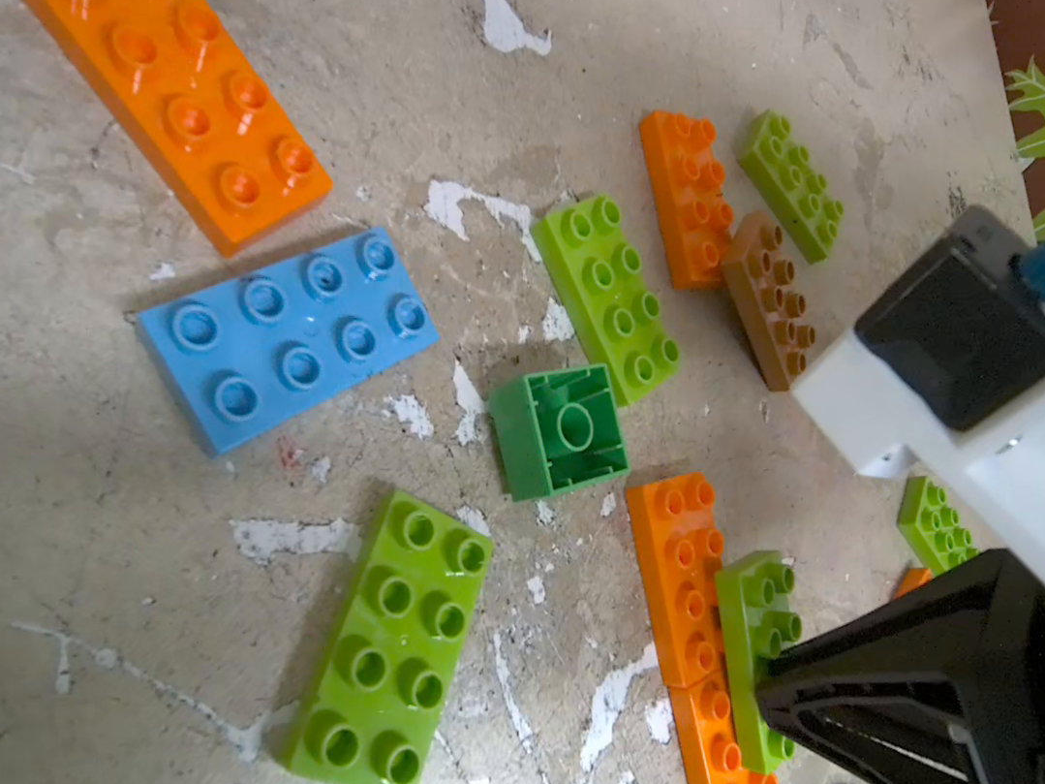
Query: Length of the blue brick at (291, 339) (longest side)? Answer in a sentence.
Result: The longest measurement of the blue brick at (291, 339) is around 62 millimeters.
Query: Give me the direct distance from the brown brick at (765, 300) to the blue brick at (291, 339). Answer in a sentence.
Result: In the real scene, the brown brick at (765, 300) and the blue brick at (291, 339) are separated by 182 millimeters, point to point.
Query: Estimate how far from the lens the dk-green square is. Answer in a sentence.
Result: By my estimate, the dk-green square is 181 millimeters from the camera.
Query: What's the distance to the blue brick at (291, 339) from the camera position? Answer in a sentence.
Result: The depth of the blue brick at (291, 339) is 152 millimeters.
